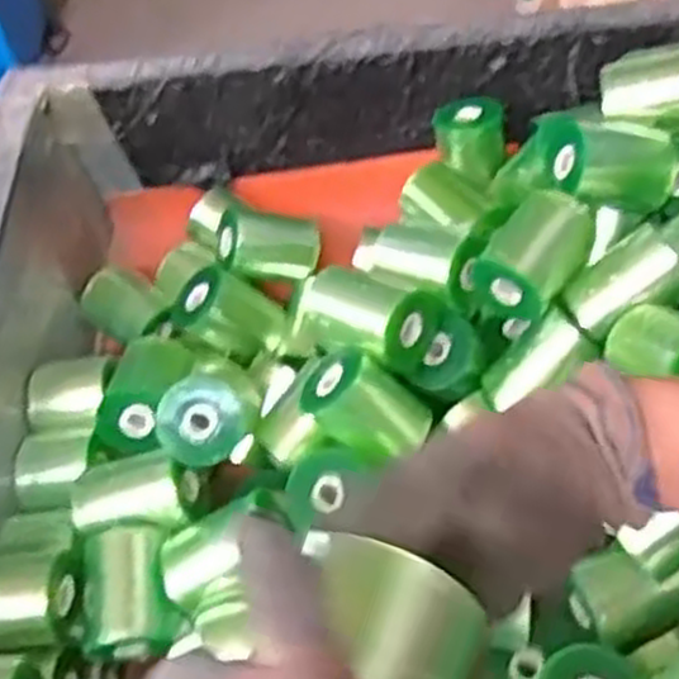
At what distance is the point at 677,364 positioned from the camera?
2.028 ft

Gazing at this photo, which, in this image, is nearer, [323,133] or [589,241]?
[589,241]

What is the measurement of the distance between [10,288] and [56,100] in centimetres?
18.9

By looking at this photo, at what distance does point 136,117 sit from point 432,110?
28.7 cm

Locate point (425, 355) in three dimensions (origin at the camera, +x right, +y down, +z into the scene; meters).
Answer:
(0.068, 0.012, 0.750)

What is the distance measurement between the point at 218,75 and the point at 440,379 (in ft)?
1.230

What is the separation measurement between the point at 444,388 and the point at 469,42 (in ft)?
1.105

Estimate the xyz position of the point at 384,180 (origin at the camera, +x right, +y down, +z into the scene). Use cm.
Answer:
(4.8, -16.6, 99.6)

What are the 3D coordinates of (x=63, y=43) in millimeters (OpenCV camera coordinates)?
(-459, -496, 1650)

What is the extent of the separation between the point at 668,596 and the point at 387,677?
1.383ft

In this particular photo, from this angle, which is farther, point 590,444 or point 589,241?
point 589,241

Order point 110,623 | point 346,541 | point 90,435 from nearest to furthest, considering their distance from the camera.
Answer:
1. point 346,541
2. point 110,623
3. point 90,435

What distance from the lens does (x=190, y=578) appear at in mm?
713

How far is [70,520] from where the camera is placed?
0.763 meters

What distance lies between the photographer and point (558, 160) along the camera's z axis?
72.9cm

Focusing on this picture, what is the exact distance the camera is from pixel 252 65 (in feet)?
2.956

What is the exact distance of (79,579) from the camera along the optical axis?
72.7 centimetres

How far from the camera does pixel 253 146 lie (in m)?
0.983

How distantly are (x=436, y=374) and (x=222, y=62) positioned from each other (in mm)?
375

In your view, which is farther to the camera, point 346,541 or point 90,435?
point 90,435

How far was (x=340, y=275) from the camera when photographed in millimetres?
766

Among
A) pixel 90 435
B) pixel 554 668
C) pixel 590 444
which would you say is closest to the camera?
pixel 590 444

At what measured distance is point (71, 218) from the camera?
983mm
